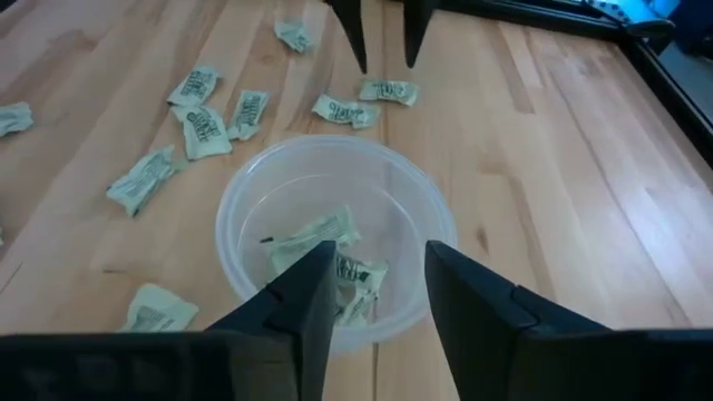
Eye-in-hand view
* **fingertip-to-container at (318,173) lateral offset:** Left 3 centimeters.
* **remaining gripper advance to the container:** 9 centimeters.
* **the pale green packet at (204,127) alignment move from the gripper axis:** Left 13 centimeters and up 1 centimeter.
* **remaining gripper advance to the pale green packet at (204,127):** 19 centimeters.
